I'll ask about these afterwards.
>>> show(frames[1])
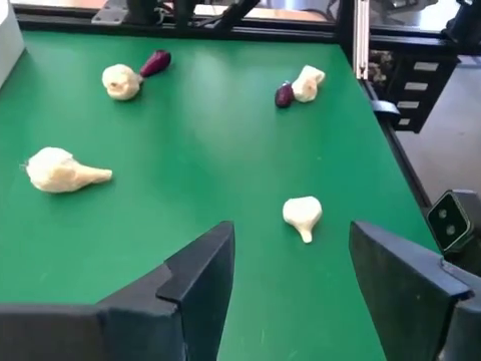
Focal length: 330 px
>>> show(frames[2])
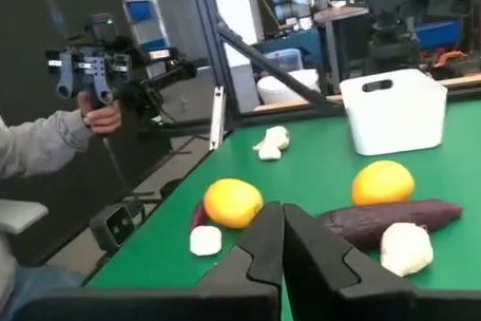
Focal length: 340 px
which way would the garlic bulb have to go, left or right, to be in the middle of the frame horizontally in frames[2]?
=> left
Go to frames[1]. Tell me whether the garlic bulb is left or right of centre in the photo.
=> left
